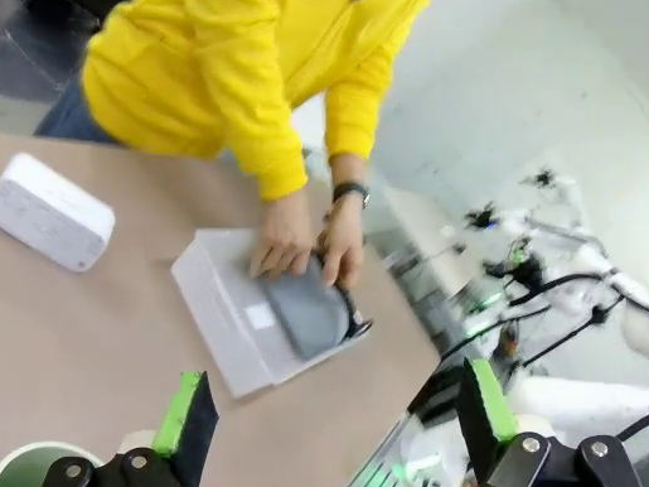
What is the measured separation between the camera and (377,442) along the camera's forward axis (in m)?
0.714

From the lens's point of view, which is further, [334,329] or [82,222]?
[334,329]

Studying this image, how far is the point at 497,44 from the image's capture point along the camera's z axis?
3211 mm

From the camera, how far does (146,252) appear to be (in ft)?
1.849

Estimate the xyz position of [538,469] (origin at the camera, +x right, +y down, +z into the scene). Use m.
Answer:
(0.045, 0.047, 0.080)

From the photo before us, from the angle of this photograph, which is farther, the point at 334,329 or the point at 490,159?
the point at 490,159

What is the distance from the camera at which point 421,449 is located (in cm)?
95.6

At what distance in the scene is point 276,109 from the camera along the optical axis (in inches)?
23.66

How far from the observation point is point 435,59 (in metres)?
3.260

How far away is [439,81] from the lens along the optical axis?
3456 millimetres

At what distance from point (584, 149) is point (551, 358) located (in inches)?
62.66

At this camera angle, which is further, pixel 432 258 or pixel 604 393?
pixel 432 258

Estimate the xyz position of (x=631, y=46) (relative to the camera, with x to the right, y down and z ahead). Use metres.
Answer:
(2.256, -1.411, 2.560)

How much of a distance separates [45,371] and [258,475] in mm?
273

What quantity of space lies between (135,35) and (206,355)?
0.487m

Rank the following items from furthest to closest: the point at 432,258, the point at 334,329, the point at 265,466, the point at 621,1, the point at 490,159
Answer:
the point at 490,159 > the point at 621,1 > the point at 432,258 > the point at 334,329 > the point at 265,466

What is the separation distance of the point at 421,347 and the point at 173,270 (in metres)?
0.707

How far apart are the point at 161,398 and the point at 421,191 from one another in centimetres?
332.6

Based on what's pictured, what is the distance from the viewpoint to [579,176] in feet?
9.870

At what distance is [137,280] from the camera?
0.526 meters

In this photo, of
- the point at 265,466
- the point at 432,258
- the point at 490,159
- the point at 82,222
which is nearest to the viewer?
the point at 82,222

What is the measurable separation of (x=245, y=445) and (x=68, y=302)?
0.263m

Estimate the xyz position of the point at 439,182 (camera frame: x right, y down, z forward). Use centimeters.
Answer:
(91.1, -48.1, 352.0)
